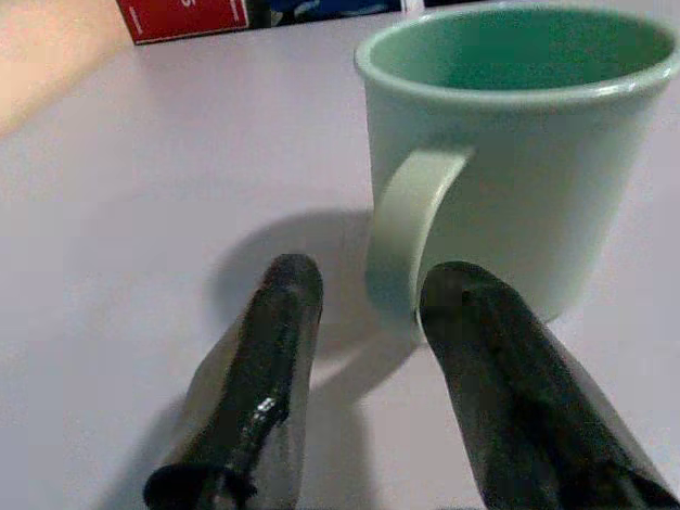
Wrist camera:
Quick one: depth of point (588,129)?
94 mm
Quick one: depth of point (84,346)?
163 mm
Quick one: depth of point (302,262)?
102 mm
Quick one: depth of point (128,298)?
180 mm
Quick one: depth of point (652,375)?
126 mm
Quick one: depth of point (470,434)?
78 mm
